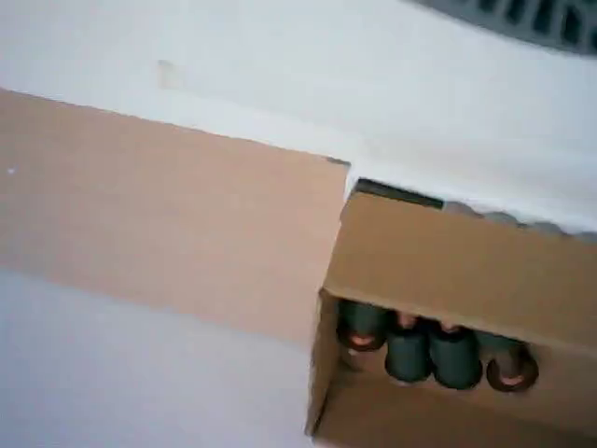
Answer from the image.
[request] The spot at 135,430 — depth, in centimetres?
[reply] 19.0
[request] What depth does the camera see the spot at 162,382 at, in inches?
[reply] 7.8
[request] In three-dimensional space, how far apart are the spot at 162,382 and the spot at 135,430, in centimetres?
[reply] 2.3
